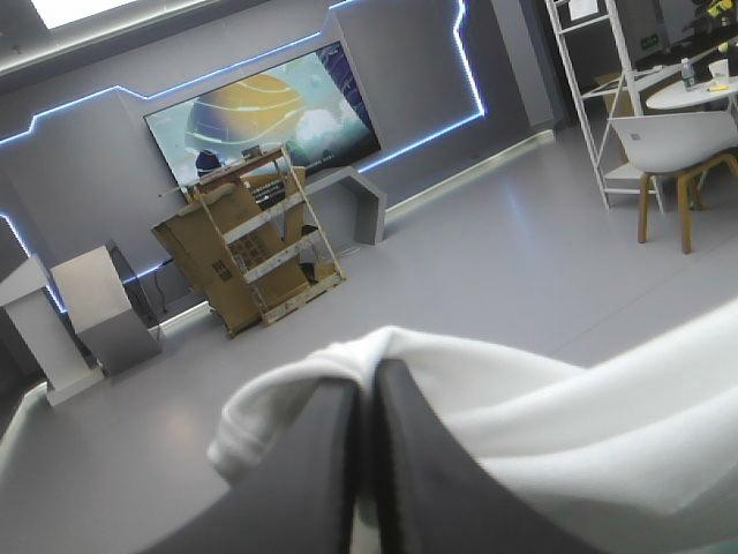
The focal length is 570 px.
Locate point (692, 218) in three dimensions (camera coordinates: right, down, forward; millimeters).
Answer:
(1710, -156, 3006)

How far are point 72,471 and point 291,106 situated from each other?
10.840ft

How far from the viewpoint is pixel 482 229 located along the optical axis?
4107 mm

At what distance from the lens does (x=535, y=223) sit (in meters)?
3.827

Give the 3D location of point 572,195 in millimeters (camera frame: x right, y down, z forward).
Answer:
(1475, -376, 4065)

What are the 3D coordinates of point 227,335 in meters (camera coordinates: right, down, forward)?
(-0.987, 0.627, 4.124)

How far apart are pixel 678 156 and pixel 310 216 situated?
2343 millimetres

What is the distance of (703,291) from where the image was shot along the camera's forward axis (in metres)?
2.340

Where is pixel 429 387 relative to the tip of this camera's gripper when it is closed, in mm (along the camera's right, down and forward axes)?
(13, -1, 7)

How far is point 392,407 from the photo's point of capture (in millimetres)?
94

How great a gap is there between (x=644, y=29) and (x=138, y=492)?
5.643m

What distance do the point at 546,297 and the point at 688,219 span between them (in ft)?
2.697

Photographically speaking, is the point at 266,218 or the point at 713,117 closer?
the point at 713,117

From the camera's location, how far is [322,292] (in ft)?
13.536

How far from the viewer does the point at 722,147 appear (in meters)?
2.732

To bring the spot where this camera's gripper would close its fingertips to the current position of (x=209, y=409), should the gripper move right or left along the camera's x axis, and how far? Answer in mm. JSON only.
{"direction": "left", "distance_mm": 847}

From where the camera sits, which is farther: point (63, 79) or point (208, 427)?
point (63, 79)

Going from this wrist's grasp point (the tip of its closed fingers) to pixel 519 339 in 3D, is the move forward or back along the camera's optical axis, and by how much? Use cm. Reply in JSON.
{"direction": "forward", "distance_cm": 241.8}

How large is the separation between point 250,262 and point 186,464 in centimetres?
151.7

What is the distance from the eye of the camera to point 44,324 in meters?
4.130

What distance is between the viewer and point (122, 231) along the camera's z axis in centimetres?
461.2

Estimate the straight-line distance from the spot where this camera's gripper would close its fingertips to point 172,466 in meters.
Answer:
2.927

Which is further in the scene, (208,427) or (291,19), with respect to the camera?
(291,19)

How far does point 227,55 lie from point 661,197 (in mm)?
3598

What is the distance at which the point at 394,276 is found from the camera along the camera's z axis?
12.767 ft
